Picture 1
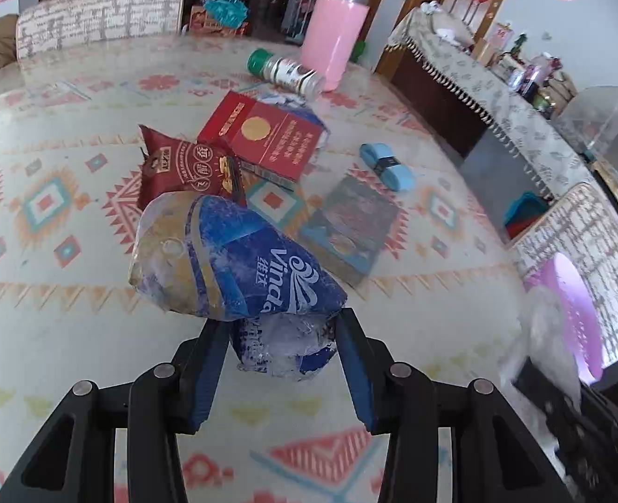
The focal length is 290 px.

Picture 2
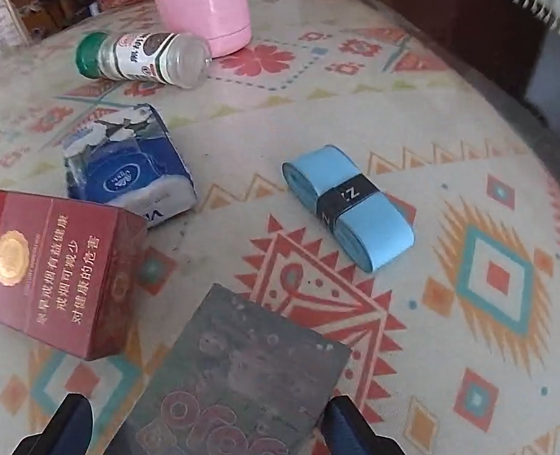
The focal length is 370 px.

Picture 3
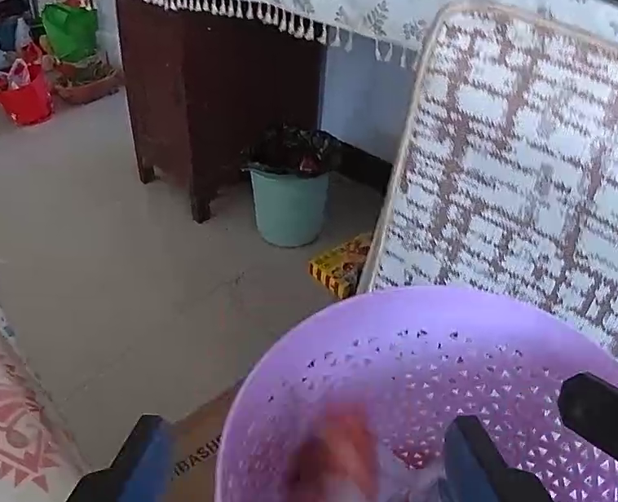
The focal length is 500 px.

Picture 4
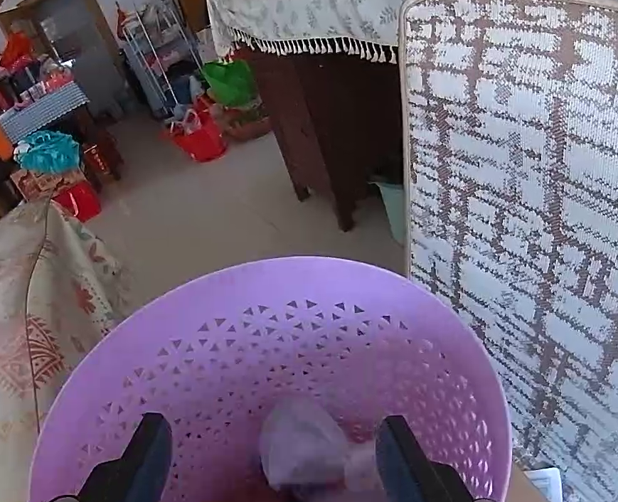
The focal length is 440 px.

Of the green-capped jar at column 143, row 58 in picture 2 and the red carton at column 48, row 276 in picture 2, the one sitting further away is the green-capped jar.
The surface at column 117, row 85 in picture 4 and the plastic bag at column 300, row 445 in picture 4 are 499.5 cm apart.
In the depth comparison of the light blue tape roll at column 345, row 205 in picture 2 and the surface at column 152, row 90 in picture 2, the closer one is the light blue tape roll at column 345, row 205 in picture 2.
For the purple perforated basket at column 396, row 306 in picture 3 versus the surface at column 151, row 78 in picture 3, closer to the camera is the purple perforated basket at column 396, row 306 in picture 3.
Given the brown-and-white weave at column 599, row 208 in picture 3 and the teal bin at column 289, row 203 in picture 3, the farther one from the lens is the teal bin.
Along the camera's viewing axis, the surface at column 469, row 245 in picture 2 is 16.2 cm out.
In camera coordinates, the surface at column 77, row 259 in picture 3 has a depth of 144.0 cm.
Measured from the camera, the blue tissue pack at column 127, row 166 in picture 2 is 16.0 cm away.
